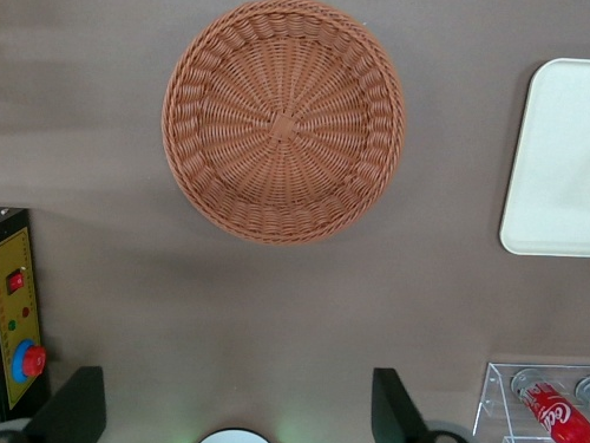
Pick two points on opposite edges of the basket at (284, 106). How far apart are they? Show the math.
Real span ≈ 28.9 cm
Opposite edges: (163, 121), (404, 121)
Span in pixels = 404 - 163 = 241 px
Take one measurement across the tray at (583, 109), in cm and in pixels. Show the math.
Real span ≈ 26.9 cm
Opposite edges: (574, 255), (582, 60)
Span in pixels = sqrt((582 - 574)^2 + (255 - 60)^2) = 195 px
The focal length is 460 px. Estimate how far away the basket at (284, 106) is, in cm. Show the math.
Distance from the camera = focal length * real span / span in pixels = 460 * 28.9 / 241 = 55.2 cm
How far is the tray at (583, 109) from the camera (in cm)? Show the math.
Distance from the camera = focal length * real span / span in pixels = 460 * 26.9 / 195 = 63.5 cm
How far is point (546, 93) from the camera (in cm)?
59.5
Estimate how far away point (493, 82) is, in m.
0.593
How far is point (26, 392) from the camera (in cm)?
67.1
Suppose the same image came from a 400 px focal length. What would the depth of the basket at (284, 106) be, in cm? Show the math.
Distance from the camera = focal length * real span / span in pixels = 400 * 28.9 / 241 = 48.0 cm
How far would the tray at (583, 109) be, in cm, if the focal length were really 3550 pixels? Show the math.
Distance from the camera = focal length * real span / span in pixels = 3550 * 26.9 / 195 = 489.7 cm
